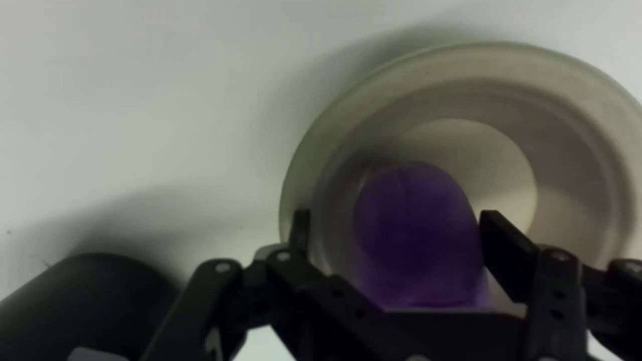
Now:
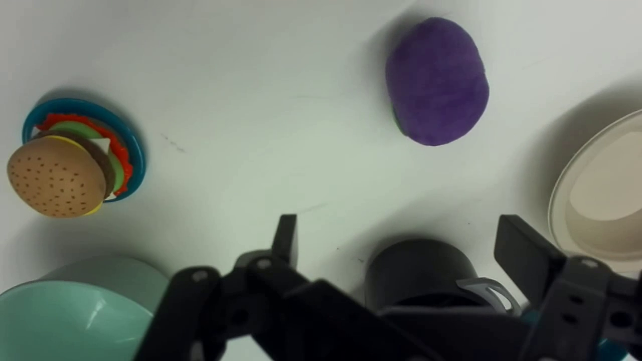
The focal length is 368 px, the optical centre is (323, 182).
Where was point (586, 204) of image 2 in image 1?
hidden
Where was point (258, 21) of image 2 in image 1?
out of view
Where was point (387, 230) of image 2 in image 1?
[89, 228]
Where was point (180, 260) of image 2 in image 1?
out of view
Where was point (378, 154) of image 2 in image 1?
[78, 90]
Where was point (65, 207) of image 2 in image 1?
out of view
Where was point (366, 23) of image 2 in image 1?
out of view
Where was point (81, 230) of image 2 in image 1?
out of view
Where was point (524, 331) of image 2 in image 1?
on the gripper
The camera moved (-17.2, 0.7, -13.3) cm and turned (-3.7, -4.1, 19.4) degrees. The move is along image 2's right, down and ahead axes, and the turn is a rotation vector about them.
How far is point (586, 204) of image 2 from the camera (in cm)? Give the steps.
Match in image 1: hidden, so can't triangulate
Estimated depth ≈ 34.1 cm
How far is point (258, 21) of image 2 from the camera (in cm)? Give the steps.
Match in image 1: out of view, so can't triangulate
Estimated depth ≈ 28.1 cm
